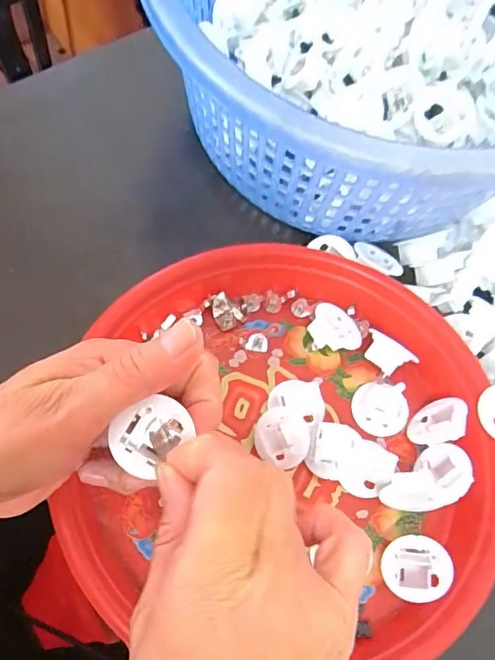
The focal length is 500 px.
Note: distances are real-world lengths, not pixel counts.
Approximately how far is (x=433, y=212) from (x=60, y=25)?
13.94 inches

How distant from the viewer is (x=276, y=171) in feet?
0.993

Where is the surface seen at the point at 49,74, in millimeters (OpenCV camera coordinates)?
(-147, -166, 395)

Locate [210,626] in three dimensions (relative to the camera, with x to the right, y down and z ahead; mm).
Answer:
(-11, 84, 123)

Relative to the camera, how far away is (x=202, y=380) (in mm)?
206

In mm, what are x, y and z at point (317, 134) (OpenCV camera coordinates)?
(25, -75, 254)

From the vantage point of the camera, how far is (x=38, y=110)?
380 millimetres

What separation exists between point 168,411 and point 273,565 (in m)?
0.074

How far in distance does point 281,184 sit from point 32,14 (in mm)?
295

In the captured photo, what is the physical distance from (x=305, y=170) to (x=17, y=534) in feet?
1.468

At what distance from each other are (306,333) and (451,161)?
113mm

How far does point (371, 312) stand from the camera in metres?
0.328

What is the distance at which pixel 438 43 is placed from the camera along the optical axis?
0.385m

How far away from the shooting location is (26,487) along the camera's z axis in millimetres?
178

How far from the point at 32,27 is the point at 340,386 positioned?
15.62 inches

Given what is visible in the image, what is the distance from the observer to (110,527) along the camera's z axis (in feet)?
0.814

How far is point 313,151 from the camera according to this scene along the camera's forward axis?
259mm

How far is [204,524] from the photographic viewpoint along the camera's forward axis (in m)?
0.137
